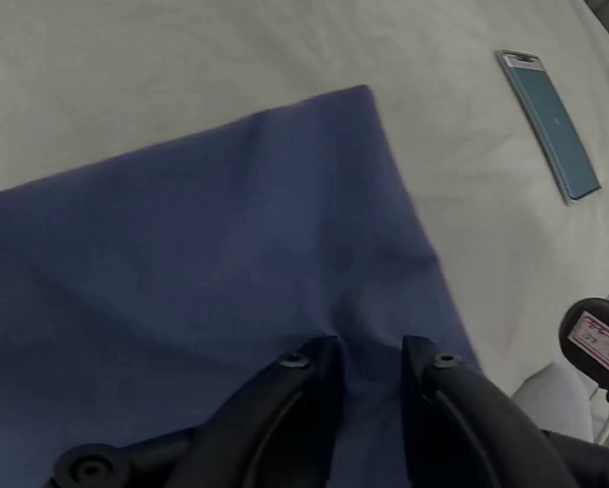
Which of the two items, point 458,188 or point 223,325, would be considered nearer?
point 223,325

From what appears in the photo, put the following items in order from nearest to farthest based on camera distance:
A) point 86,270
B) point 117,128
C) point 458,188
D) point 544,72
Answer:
point 86,270 < point 117,128 < point 458,188 < point 544,72

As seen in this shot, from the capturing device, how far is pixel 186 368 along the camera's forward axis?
0.12 m

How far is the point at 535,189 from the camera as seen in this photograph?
0.22 m

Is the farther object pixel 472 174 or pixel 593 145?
pixel 593 145

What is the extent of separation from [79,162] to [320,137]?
11.8cm

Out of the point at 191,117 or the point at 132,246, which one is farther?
the point at 191,117

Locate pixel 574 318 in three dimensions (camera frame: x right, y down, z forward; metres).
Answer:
(0.127, 0.042, 0.128)

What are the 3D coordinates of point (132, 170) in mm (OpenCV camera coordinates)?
(-69, -27, 125)

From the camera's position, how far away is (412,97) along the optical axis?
207mm

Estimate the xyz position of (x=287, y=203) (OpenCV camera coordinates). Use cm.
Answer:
(-0.7, -1.6, 13.3)

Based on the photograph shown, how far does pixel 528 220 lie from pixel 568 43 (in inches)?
12.46

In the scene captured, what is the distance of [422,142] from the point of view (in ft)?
0.65

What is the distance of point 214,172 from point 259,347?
6.9cm

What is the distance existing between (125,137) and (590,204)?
0.38 meters

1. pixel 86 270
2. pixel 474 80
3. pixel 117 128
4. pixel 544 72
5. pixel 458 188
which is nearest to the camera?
pixel 86 270

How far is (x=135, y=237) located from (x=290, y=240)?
5.9 centimetres

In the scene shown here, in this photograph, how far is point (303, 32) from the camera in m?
0.19

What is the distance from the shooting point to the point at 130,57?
15.7 centimetres

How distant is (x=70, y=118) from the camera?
143mm

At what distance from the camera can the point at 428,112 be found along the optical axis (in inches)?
8.20

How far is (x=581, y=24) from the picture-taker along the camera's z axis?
1.037 ft

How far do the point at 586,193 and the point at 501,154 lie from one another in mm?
119
